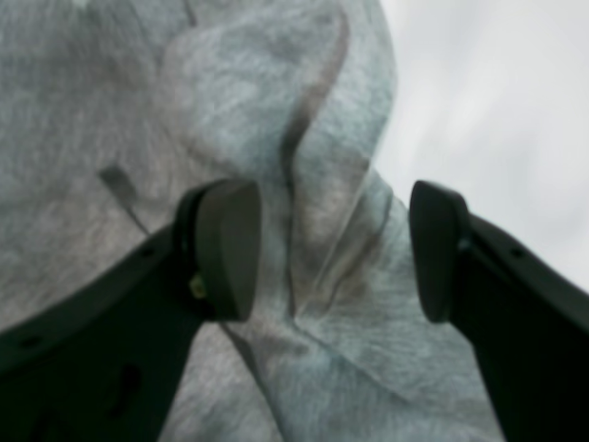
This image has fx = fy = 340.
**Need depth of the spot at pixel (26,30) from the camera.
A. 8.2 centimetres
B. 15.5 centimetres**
B

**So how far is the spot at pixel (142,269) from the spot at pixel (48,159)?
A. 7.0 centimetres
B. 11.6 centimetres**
B

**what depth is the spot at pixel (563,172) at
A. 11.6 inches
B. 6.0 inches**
B

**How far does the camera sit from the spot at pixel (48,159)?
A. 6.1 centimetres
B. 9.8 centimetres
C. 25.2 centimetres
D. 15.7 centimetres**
D

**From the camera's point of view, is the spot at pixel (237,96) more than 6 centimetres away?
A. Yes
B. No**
A

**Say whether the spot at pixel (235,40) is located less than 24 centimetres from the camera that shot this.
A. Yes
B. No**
A

